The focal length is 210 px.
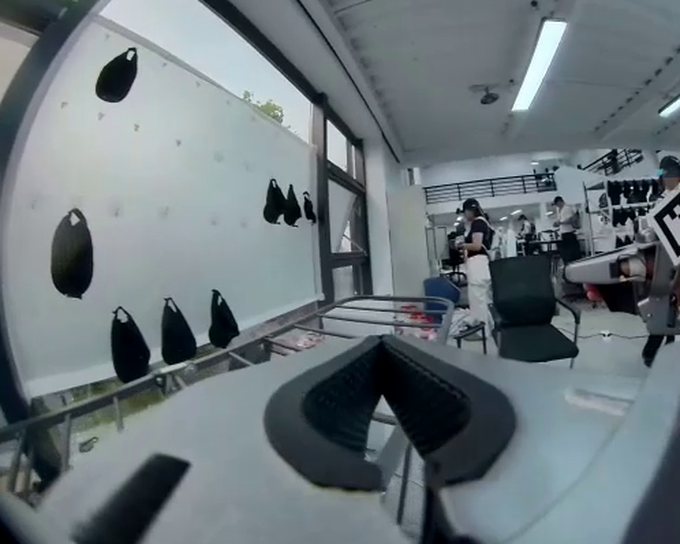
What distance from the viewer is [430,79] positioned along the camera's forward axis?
1.429 metres

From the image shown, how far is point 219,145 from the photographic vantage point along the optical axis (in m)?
0.837

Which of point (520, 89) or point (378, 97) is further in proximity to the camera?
point (378, 97)

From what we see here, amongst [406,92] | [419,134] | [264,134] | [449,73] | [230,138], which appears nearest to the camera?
[230,138]

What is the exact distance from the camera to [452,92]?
1548 mm

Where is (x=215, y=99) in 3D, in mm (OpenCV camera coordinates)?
(-670, -816, 752)

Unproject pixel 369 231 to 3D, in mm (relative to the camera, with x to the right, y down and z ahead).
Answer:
(344, -475, 2385)

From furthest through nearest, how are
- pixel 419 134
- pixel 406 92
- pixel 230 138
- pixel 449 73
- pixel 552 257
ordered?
pixel 552 257 → pixel 419 134 → pixel 406 92 → pixel 449 73 → pixel 230 138

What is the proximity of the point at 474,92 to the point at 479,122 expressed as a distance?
735 millimetres

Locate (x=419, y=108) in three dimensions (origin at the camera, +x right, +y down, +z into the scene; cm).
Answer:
(94.7, -202.4, 193.3)

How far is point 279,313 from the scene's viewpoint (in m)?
1.262

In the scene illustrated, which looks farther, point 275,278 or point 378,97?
point 378,97

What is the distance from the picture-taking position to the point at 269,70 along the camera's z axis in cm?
101.3

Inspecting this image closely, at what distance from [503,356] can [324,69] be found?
2383 millimetres

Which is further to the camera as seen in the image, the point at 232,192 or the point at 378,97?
the point at 378,97

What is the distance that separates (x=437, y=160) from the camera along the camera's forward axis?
296.4cm

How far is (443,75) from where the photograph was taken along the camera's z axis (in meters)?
1.337

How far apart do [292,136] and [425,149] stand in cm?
278.5

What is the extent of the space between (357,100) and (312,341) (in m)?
2.074

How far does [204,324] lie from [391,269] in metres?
1.876

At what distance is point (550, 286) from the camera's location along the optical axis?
104.2 cm

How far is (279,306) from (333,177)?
123.9cm

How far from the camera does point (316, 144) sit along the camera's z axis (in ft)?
4.950
